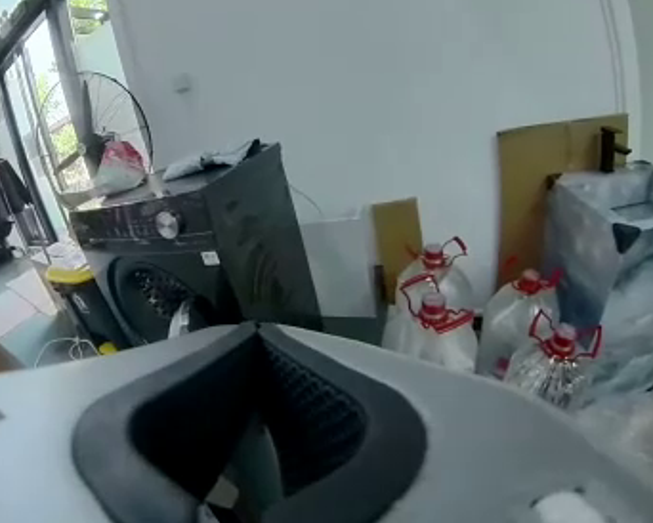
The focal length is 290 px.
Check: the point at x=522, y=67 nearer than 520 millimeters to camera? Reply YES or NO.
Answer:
NO
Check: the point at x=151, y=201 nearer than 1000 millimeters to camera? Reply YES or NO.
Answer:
YES
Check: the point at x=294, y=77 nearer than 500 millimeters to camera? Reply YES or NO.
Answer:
NO
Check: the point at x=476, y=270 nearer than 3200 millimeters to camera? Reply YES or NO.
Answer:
YES
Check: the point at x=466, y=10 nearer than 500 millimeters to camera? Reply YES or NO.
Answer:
NO
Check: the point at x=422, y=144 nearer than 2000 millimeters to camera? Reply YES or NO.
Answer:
YES
